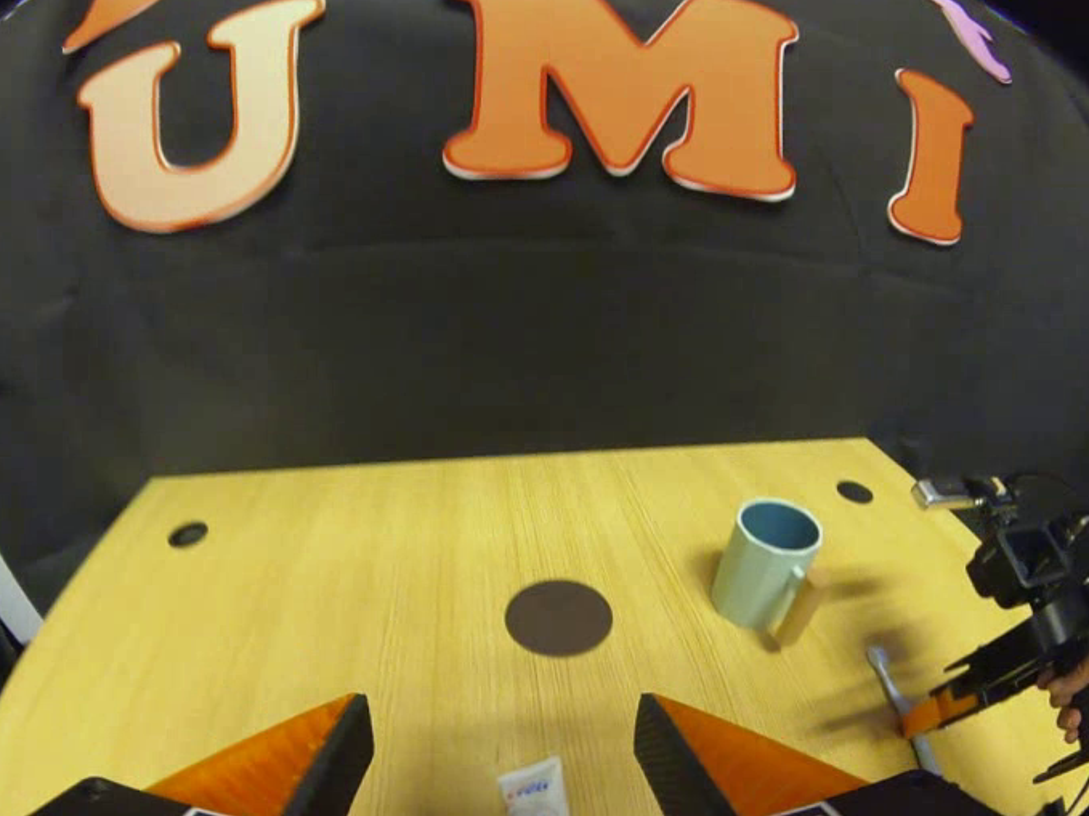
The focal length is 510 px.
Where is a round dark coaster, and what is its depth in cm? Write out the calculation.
Location: (558, 618)
Edges: (506, 618), (611, 618)
Apparent span = 611 − 506 = 105 px
True span ≈ 9.1 cm
Distance from the camera = focal length × true span ÷ apparent span = 510 × 9.1 ÷ 105 = 44.2 cm
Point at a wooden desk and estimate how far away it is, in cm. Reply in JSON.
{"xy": [339, 598], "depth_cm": 44.3}
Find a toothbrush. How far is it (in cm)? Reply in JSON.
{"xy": [900, 704], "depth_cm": 27.8}
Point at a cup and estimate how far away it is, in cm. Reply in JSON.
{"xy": [765, 565], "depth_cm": 35.8}
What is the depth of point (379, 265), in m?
0.452
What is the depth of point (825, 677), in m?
0.333
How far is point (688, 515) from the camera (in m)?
0.531
